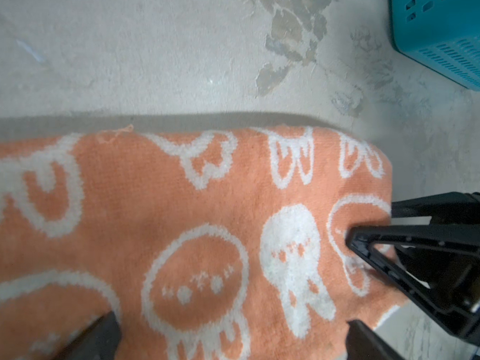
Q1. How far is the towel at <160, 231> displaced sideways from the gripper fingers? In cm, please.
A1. Left by 2.7 cm.

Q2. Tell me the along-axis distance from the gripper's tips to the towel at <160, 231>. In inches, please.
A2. 0.8 in.

